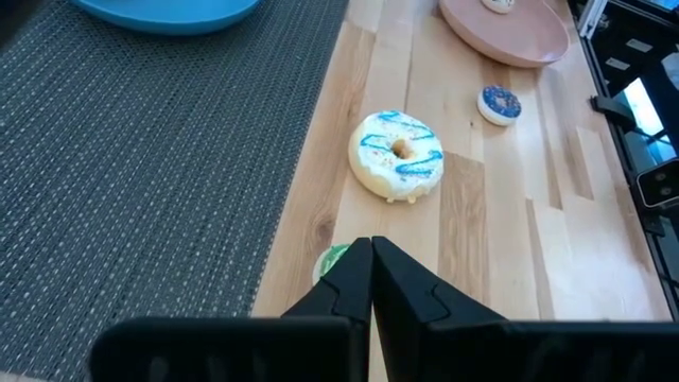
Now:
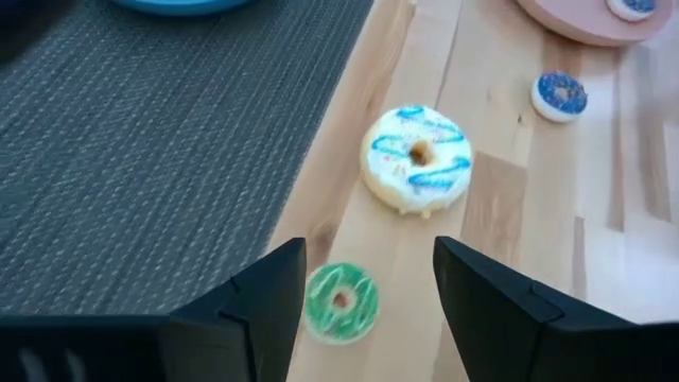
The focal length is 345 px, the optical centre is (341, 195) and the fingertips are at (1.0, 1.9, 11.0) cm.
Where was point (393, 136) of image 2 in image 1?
[377, 134]
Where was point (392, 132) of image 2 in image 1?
[376, 131]
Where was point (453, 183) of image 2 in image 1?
[431, 171]
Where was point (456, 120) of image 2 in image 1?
[425, 122]
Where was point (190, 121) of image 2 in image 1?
[188, 128]
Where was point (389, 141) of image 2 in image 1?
[375, 139]
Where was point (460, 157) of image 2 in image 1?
[435, 150]
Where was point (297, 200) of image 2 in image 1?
[296, 195]
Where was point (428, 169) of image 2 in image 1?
[409, 160]
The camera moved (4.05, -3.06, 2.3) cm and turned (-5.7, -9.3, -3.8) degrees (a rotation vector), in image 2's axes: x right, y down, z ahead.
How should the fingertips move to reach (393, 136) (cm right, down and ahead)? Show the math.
Same point in image 1: (377, 134)
Lens distortion: small
With the camera's turn undone = (377, 134) rotated by (5.7, 9.3, 3.8) degrees = (442, 100)
Shift in x = 442 − 393 = 49 px
Pixels from centre = 442 − 341 = 101 px
Depth = (focal length × move right − pixels from centre × move ahead) / shift = (345 × 4.05 − 101 × 2.3) / 49 = (1397.25 − 232.3) / 49 = 1164.95 / 49 = 23.8 cm
Right of the camera = (x − centre x) × depth / focal length = (393 − 341) × 23.8 / 345 = 3.6 cm
Down from the camera = (y − centre y) × depth / focal length = (136 − 195) × 23.8 / 345 = -4.1 cm
Offset = (right, down, depth) − fingertips = (3.6, -4.1, 23.8) − (1.0, 1.9, 11.0) = (2.6, -6.0, 12.8) cm
Between the fingers? no
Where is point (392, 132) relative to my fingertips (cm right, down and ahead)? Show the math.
Same point in image 1: (376, 131)
Lens distortion: small
With the camera's turn undone = (376, 131) rotated by (5.7, 9.3, 3.8) degrees = (441, 97)
Shift in x = 441 − 392 = 49 px
Pixels from centre = 441 − 341 = 100 px
Depth = (focal length × move right − pixels from centre × move ahead) / shift = (345 × 4.05 − 100 × 2.3) / 49 = (1397.25 − 230) / 49 = 1167.25 / 49 = 23.8 cm
Right of the camera = (x − centre x) × depth / focal length = (392 − 341) × 23.8 / 345 = 3.5 cm
Down from the camera = (y − centre y) × depth / focal length = (132 − 195) × 23.8 / 345 = -4.3 cm
Offset = (right, down, depth) − fingertips = (3.5, -4.3, 23.8) − (1.0, 1.9, 11.0) = (2.5, -6.2, 12.8) cm
Between the fingers? no
